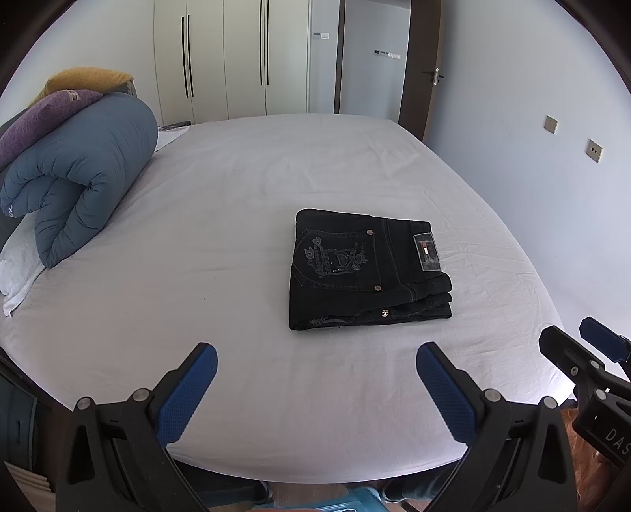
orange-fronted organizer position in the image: orange-fronted organizer not visible
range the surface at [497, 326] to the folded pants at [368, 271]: 0.258m
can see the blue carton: 0
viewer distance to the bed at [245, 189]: 0.622m
